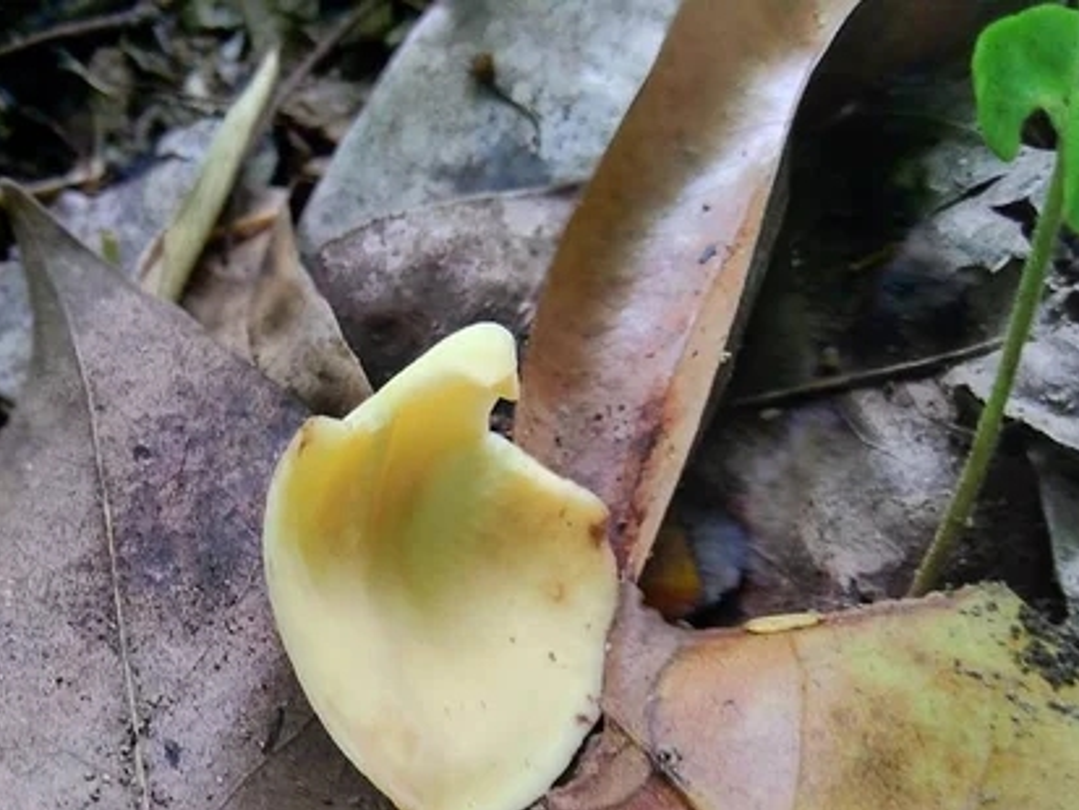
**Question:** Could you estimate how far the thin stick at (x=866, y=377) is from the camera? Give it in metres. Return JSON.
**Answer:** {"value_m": 0.28}

